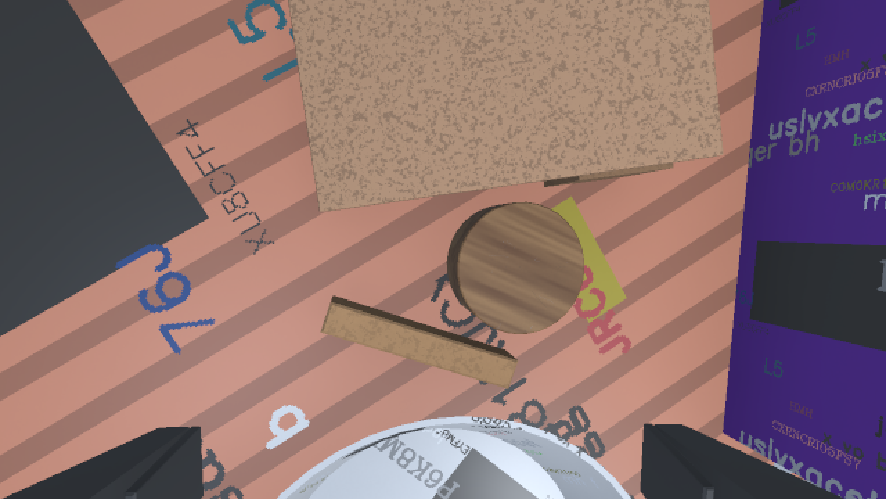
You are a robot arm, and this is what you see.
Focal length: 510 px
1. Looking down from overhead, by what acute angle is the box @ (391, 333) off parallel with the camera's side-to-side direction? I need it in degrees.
19
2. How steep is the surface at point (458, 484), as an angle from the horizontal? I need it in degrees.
0
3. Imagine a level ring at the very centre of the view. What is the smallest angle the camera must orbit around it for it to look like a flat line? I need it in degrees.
80
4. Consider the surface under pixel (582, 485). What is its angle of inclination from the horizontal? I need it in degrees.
65
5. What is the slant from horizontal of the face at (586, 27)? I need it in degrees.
21
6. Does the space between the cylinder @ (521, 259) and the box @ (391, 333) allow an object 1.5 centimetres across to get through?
No
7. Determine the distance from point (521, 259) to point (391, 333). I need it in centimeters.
4.9
